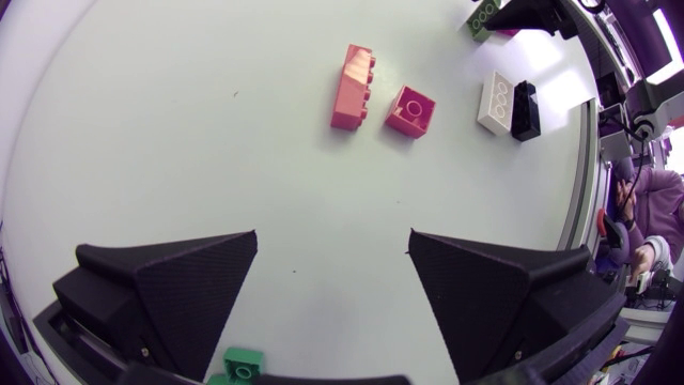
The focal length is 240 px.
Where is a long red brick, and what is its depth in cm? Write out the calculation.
Pixel: (353, 87)
Opposite edges: (338, 85), (370, 91)
Apparent size = sqrt((370 - 338)^2 + (91 - 85)^2) = 33 px
Actual size ≈ 2.4 cm
Distance from the camera = focal length * actual size / apparent size = 240 * 2.4 / 33 = 17.5 cm
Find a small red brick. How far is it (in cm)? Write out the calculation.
Pixel: (412, 112)
Opposite edges: (394, 104), (429, 122)
Apparent size = sqrt((429 - 394)^2 + (122 - 104)^2) = 39 px
Actual size ≈ 3.1 cm
Distance from the camera = focal length * actual size / apparent size = 240 * 3.1 / 39 = 19.1 cm
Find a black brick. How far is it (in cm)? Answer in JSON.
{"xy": [525, 110], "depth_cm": 18.9}
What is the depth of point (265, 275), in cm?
17.4
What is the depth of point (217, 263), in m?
0.07
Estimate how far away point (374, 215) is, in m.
0.19
